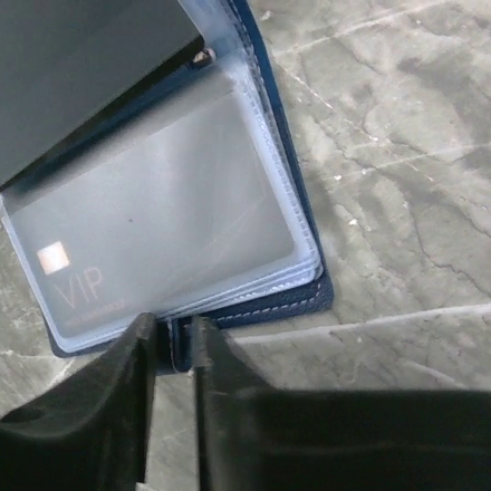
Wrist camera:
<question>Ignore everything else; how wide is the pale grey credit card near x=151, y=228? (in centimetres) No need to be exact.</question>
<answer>6 centimetres or so.</answer>
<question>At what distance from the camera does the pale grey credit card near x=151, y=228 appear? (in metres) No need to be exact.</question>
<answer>The depth is 0.15 metres.</answer>
